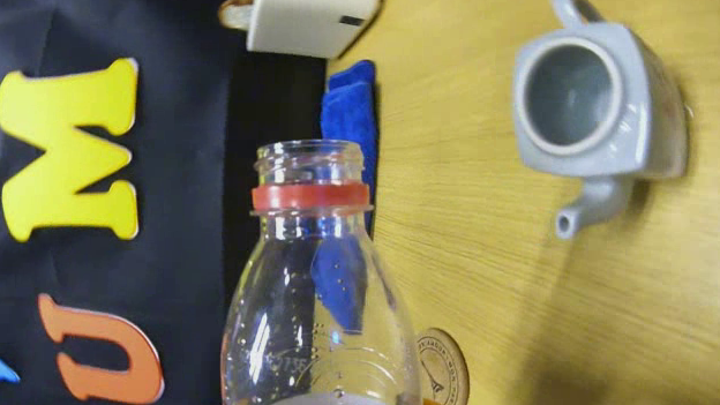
* **deeper object, the spot at pixel (45, 374) vs the spot at pixel (354, 301):** The spot at pixel (45, 374).
* **farther from viewpoint the spot at pixel (295, 360) vs the spot at pixel (185, 280):** The spot at pixel (185, 280).
* **closest between the spot at pixel (319, 375) and the spot at pixel (157, 319):** The spot at pixel (319, 375).
* **the spot at pixel (365, 247) observed depth:** 92 millimeters.
